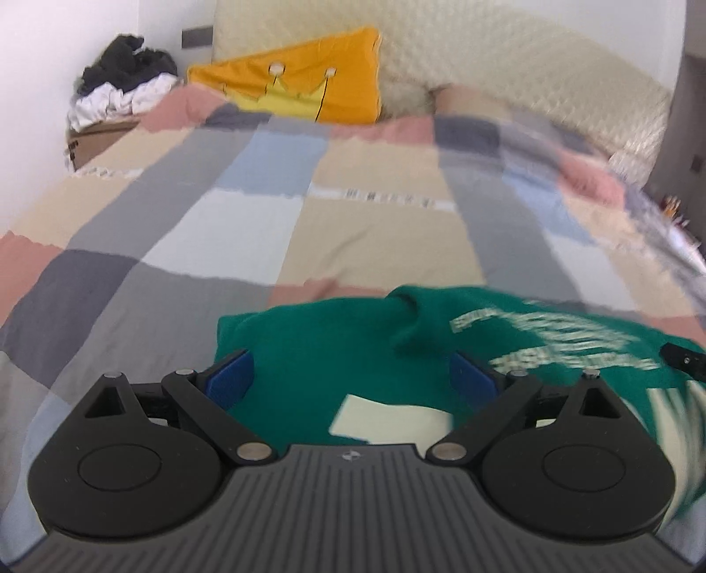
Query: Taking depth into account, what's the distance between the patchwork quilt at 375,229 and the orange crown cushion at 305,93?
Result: ~0.595 metres.
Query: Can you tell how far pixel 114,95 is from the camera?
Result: ~0.768 metres.
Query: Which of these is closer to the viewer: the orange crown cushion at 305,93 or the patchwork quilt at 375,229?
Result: The patchwork quilt.
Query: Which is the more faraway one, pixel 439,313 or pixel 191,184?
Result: Pixel 191,184.
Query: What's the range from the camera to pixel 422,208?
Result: ~0.505 metres.
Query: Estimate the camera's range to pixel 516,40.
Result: ~0.790 metres.
